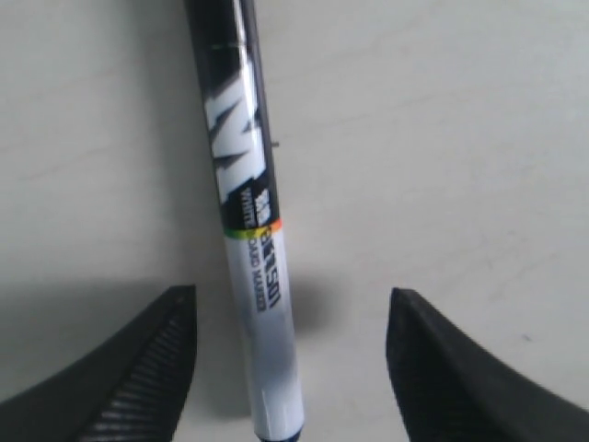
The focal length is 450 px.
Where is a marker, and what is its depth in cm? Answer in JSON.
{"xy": [224, 29], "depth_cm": 9.5}
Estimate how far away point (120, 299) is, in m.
0.127
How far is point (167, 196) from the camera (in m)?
0.118
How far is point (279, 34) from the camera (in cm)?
10.8
